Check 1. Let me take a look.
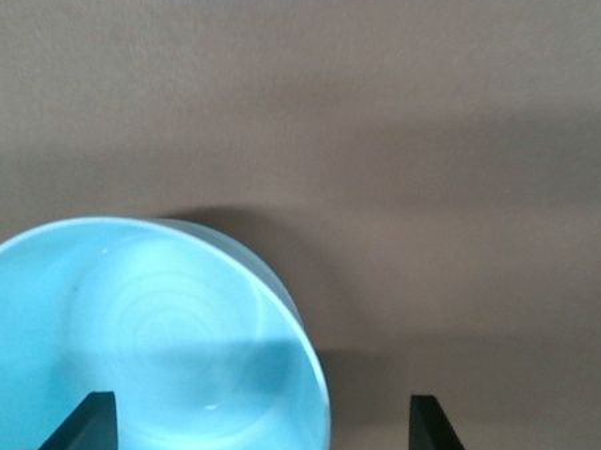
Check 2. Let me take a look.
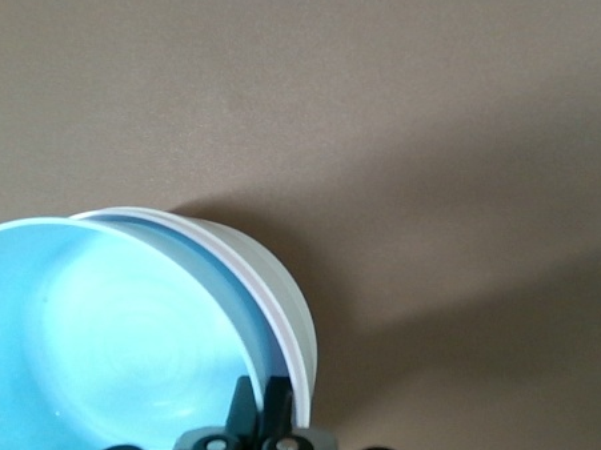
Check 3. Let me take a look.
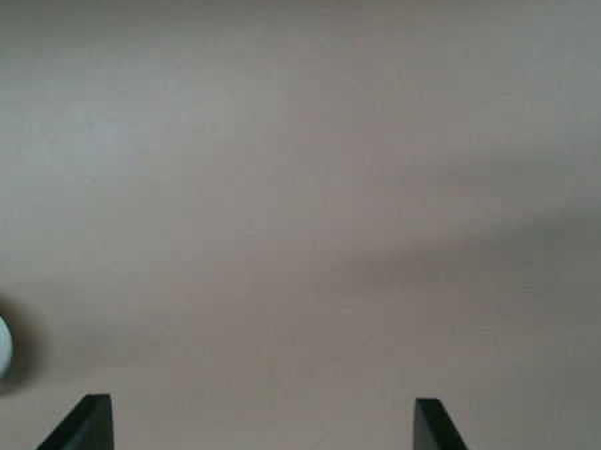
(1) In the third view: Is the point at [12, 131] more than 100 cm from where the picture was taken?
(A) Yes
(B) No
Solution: (B) No
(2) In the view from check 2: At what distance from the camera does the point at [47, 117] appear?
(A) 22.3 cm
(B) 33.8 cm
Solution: (A) 22.3 cm
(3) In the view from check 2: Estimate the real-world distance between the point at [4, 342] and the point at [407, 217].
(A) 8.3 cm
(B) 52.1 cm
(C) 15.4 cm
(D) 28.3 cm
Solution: (C) 15.4 cm
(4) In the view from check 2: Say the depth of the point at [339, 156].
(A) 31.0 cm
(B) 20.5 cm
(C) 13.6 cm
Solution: (B) 20.5 cm
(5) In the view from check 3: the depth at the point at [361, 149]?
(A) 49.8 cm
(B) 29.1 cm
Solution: (A) 49.8 cm
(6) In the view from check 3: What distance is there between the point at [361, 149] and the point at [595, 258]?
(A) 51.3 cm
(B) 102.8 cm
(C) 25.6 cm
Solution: (C) 25.6 cm
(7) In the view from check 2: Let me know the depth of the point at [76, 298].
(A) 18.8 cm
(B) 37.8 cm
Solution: (A) 18.8 cm
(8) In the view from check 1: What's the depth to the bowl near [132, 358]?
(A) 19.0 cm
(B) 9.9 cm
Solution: (A) 19.0 cm
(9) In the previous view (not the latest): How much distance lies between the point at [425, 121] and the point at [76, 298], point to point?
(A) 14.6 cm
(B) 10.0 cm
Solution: (A) 14.6 cm
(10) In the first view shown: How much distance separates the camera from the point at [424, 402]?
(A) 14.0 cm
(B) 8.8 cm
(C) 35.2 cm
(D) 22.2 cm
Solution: (A) 14.0 cm
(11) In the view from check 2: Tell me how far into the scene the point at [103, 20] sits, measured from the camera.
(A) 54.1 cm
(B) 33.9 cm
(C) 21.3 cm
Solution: (C) 21.3 cm
